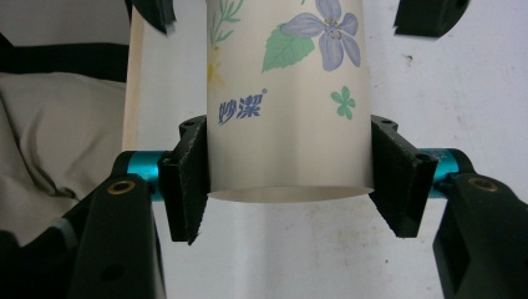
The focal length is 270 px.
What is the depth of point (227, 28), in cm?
7.2
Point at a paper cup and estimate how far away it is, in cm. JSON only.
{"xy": [288, 110], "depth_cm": 6.3}
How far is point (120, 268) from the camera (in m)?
0.046
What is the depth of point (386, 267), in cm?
21.3
